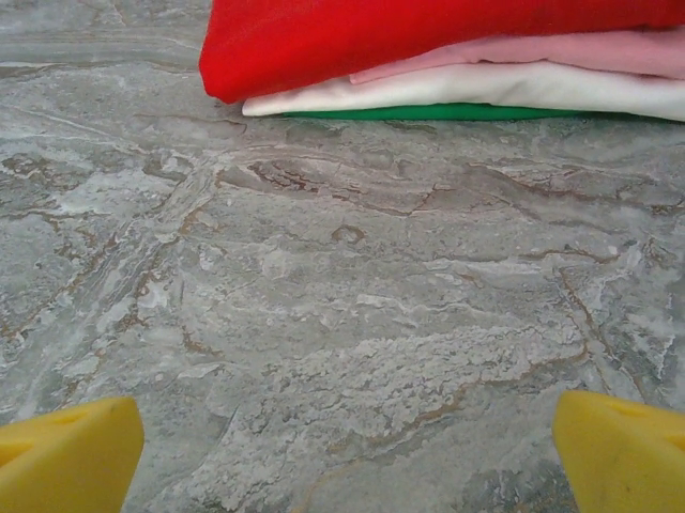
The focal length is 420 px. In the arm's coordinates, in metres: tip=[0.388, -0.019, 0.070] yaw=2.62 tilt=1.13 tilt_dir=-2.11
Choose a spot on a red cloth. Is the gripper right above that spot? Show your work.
Red cloth: at (268, 47)
Going straight down, the gripper lands at: (344, 470)
Offset right in the picture ≈ -0.036 m
Offset up in the picture ≈ 0.181 m
Picture right, in the arm's axes = (cos(yaw), sin(yaw)) = (cos(2.62), sin(2.62)) = (-0.867, 0.498)
Picture up, in the arm's axes = (-sin(yaw), cos(yaw)) = (-0.498, -0.867)
Move = offset right × picture right + offset up × picture up = -0.036 × (-0.867, 0.498) + 0.181 × (-0.498, -0.867) = (-0.059, -0.175) m
Target = tip + move = (0.388, -0.019) + (-0.059, -0.175) = (0.329, -0.194) m
Distance to move = √((-0.059)² + (-0.175)²) = 0.185 m
Lined up (within 0.02 m)? 0.185 ≥ 0.02, so no
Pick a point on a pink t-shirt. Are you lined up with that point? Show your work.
Pink t-shirt: at (643, 52)
Going straight down, the gripper lands at: (344, 470)
Offset right in the picture ≈ 0.161 m
Offset up in the picture ≈ 0.188 m
Picture right, in the arm's axes = (cos(yaw), sin(yaw)) = (cos(2.62), sin(2.62)) = (-0.867, 0.498)
Picture up, in the arm's axes = (-sin(yaw), cos(yaw)) = (-0.498, -0.867)
Move = offset right × picture right + offset up × picture up = 0.161 × (-0.867, 0.498) + 0.188 × (-0.498, -0.867) = (-0.233, -0.083) m
Target = tip + move = (0.388, -0.019) + (-0.233, -0.083) = (0.155, -0.102) m
Distance to move = √((-0.233)² + (-0.083)²) = 0.247 m
Lined up (within 0.02 m)? 0.247 ≥ 0.02, so no
